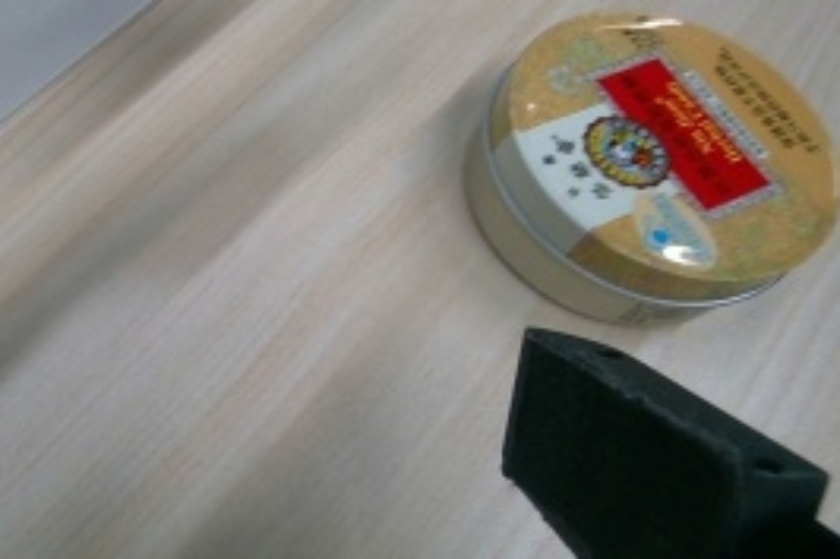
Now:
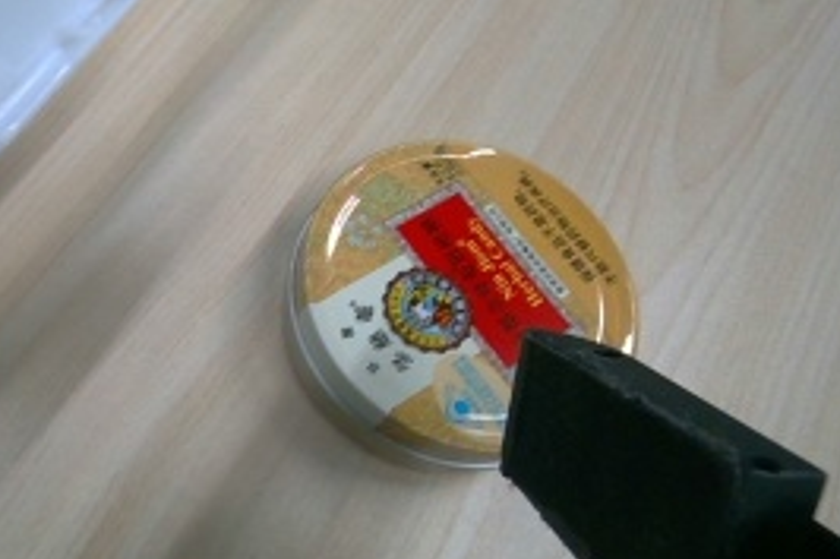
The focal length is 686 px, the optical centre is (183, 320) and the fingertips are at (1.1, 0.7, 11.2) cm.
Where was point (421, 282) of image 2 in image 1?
[620, 128]
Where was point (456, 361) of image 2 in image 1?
[654, 197]
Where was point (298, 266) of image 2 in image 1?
[497, 106]
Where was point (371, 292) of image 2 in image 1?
[572, 129]
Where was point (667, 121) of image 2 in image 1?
out of view
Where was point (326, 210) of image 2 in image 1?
[530, 57]
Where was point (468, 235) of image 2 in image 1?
[668, 94]
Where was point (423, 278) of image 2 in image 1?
[623, 125]
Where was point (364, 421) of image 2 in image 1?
[559, 244]
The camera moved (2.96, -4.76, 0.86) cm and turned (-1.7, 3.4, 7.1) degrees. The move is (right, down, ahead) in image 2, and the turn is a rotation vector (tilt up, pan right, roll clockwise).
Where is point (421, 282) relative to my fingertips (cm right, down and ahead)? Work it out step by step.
Same point in image 1: (620, 128)
Lens distortion: small
Corrected for the turn = (620, 128) rotated by (1.7, -3.4, -7.1) degrees = (542, 64)
Disparity in y = 64 − 282 = -218 px
Pixels from centre = 64 − 320 = -256 px
Depth = (focal length × move down − pixels from centre × move ahead) ÷ disparity = (686 × (-4.76) − (-256) × 0.86) ÷ (-218) = (-3265.36 − (-220.16)) ÷ (-218) = -3045.2 ÷ (-218) = 14.0 cm
Right of the camera = (x − centre x) × depth ÷ focal length = (421 − 183) × 14.0 ÷ 686 = 4.9 cm
Down from the camera = (y − centre y) × depth ÷ focal length = (282 − 320) × 14.0 ÷ 686 = -0.8 cm
From the fingertips = (right, down, depth) − fingertips = (4.9, -0.8, 14.0) − (1.1, 0.7, 11.2) = (3.8, -1.5, 2.8) cm
Would the fingertips close on that exact spot? no
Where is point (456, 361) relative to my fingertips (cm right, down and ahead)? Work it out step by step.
Same point in image 1: (654, 197)
Lens distortion: small
Corrected for the turn = (654, 197) rotated by (1.7, -3.4, -7.1) degrees = (580, 128)
Disparity in y = 128 − 361 = -233 px
Pixels from centre = 128 − 320 = -192 px
Depth = (focal length × move down − pixels from centre × move ahead) ÷ disparity = (686 × (-4.76) − (-192) × 0.86) ÷ (-233) = (-3265.36 − (-165.12)) ÷ (-233) = -3100.24 ÷ (-233) = 13.3 cm
Right of the camera = (x − centre x) × depth ÷ focal length = (456 − 183) × 13.3 ÷ 686 = 5.3 cm
Down from the camera = (y − centre y) × depth ÷ focal length = (361 − 320) × 13.3 ÷ 686 = 0.8 cm
From the fingertips = (right, down, depth) − fingertips = (5.3, 0.8, 13.3) − (1.1, 0.7, 11.2) = (4.2, 0.1, 2.1) cm
Would the fingertips close on that exact spot? no
